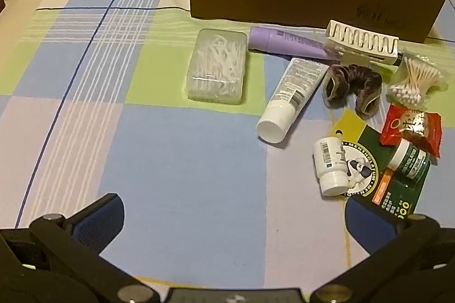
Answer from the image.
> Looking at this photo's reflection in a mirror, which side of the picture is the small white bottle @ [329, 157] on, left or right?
left
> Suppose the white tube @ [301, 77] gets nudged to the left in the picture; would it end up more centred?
yes
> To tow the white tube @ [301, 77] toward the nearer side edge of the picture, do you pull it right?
yes
